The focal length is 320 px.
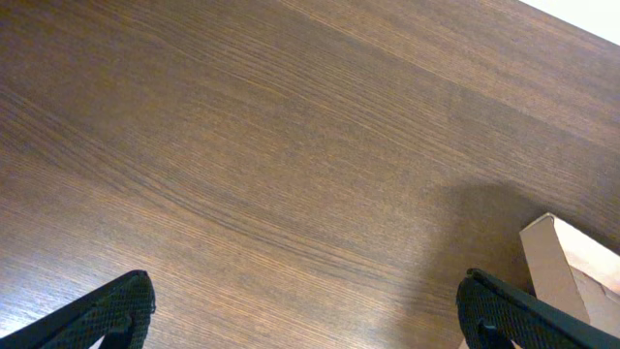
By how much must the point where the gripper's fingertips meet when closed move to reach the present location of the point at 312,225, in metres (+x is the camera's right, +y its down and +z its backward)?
(0.002, 0.022, -0.258)

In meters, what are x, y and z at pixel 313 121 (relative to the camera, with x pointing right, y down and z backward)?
(0.002, -0.063, -0.368)

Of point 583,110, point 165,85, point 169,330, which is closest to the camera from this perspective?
point 169,330

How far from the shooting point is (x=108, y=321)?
0.075 metres

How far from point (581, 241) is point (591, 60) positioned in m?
0.253

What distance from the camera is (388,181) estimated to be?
369 millimetres

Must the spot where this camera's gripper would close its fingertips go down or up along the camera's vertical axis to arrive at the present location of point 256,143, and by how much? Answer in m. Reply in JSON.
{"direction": "up", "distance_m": 0.069}

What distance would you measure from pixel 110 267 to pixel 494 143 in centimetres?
46.2

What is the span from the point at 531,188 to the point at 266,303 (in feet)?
1.139

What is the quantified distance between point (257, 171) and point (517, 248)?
1.063 feet

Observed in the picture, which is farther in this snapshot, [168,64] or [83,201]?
[168,64]

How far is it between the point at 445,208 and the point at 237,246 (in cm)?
24.3

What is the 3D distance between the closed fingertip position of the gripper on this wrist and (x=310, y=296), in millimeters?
267

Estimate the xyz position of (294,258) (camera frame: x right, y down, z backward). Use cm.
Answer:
(-1.8, 9.1, -34.7)

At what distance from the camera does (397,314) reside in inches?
13.81

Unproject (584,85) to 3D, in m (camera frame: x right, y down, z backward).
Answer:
(0.362, -0.119, -0.413)

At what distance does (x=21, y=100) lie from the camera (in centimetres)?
33.6

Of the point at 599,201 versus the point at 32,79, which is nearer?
the point at 32,79

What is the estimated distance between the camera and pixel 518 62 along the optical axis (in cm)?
40.7

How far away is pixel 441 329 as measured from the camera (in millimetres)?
354

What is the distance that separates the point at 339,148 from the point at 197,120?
165 mm

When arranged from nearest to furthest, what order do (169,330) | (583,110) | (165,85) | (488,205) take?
(169,330)
(165,85)
(488,205)
(583,110)

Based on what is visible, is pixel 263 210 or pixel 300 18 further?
pixel 300 18

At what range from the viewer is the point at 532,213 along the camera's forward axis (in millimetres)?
384

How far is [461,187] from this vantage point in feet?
1.239

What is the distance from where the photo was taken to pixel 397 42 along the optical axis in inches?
15.41

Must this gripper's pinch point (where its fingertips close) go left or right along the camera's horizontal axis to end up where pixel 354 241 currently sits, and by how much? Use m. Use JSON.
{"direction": "right", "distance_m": 0.049}
